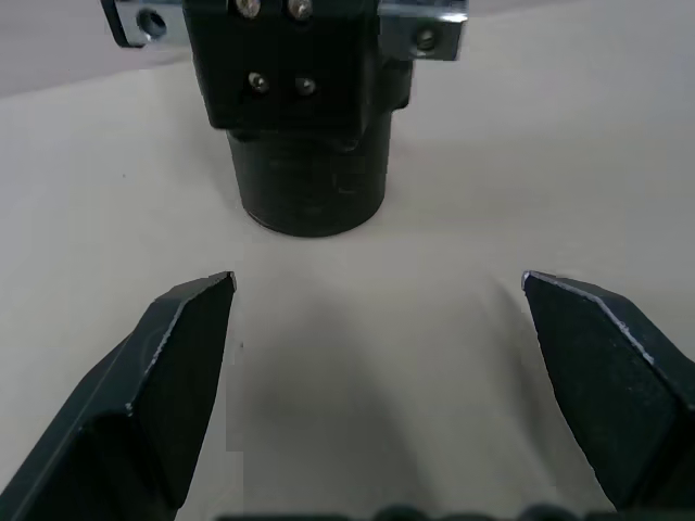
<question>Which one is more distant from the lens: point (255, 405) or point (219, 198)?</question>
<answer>Point (219, 198)</answer>
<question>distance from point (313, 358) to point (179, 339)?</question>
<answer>0.043 meters</answer>
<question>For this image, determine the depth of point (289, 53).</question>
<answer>0.078 meters</answer>
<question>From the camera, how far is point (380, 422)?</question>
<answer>0.096 meters</answer>
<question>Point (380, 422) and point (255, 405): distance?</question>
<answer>0.028 meters</answer>
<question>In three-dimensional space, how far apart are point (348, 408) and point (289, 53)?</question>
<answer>0.075 meters</answer>
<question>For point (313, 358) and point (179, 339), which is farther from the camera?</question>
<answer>Point (313, 358)</answer>
